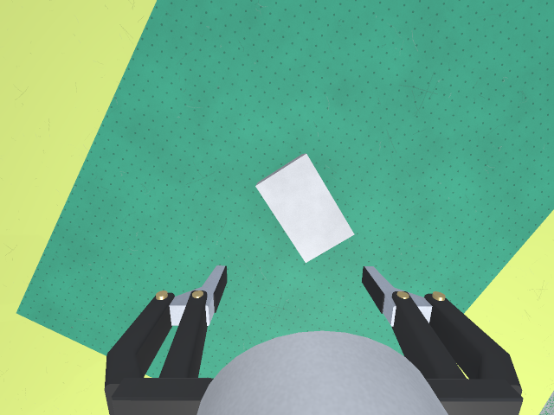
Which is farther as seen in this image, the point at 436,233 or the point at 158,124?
the point at 436,233

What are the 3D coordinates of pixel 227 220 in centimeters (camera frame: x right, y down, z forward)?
(-5.2, 1.3, 26.0)

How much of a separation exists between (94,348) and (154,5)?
368mm

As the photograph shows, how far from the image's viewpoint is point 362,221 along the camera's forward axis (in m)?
0.262

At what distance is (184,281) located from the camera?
0.900 ft

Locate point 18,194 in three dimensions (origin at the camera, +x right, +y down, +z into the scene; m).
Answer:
(-0.265, -0.014, 0.254)

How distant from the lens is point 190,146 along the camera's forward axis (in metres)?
0.244

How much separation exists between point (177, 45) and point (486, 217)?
0.352 metres

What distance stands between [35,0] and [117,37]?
0.241 ft

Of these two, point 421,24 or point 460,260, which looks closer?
point 421,24

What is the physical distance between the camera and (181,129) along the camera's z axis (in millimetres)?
241

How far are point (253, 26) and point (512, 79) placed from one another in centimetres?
24.8

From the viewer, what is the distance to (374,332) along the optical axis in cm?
29.0

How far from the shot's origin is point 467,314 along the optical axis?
0.941ft

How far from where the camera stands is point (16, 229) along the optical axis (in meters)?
0.261

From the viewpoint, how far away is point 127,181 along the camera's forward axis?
251mm
